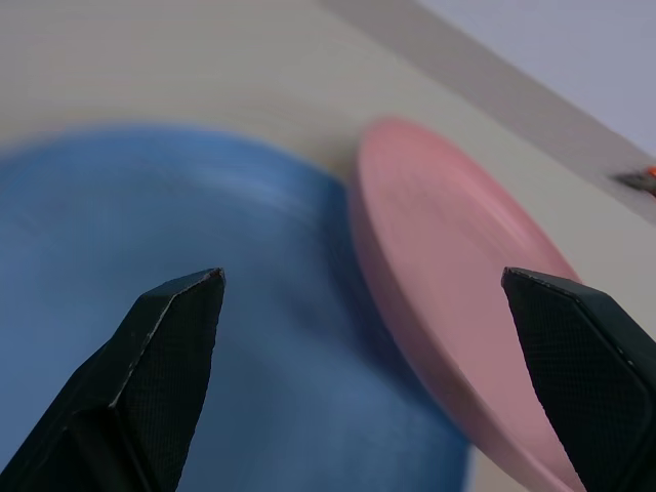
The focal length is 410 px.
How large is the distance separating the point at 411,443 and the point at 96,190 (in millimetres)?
149

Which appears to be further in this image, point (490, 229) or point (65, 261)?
point (490, 229)

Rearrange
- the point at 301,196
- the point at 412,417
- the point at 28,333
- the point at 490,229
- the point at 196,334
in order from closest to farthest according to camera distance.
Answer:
the point at 196,334, the point at 28,333, the point at 412,417, the point at 301,196, the point at 490,229

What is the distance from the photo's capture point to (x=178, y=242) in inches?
6.32

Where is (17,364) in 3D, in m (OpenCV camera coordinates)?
(-0.087, 0.033, 0.113)

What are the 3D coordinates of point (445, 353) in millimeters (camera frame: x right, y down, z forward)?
(40, 36, 139)

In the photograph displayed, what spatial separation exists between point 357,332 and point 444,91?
0.320 m

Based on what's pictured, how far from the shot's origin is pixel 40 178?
0.135 metres

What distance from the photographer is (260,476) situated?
0.120 meters

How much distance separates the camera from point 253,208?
7.27 inches

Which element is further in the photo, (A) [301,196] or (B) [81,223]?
(A) [301,196]

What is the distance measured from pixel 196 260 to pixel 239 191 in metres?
0.041

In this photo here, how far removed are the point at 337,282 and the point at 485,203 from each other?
14.0cm

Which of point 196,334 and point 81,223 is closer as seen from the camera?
point 196,334

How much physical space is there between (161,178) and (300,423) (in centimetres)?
11.0

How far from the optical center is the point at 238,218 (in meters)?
0.179

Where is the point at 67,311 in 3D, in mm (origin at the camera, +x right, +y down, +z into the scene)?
(-82, 20, 127)

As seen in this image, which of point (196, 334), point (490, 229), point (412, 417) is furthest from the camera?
point (490, 229)

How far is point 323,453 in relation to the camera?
135 millimetres

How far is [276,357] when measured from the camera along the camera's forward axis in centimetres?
14.9

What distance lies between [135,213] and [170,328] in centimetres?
10.1

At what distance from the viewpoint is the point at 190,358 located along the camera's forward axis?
0.078m

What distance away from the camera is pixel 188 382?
0.077 metres
